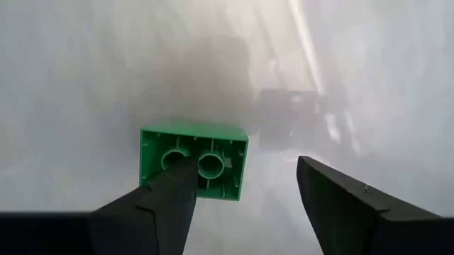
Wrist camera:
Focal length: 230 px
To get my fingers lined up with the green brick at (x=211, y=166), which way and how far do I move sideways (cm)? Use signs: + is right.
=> -1.8
